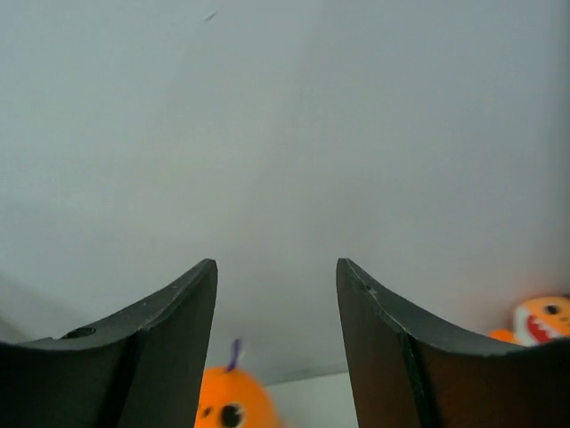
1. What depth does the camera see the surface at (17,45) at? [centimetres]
roughly 42.0 centimetres
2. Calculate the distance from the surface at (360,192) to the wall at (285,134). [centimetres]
roughly 14.0 centimetres
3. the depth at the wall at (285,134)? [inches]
roughly 18.3 inches
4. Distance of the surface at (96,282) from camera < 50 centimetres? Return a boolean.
false
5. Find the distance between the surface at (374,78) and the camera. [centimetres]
roughly 41.2 centimetres
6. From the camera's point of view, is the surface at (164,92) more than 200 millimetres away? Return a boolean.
true
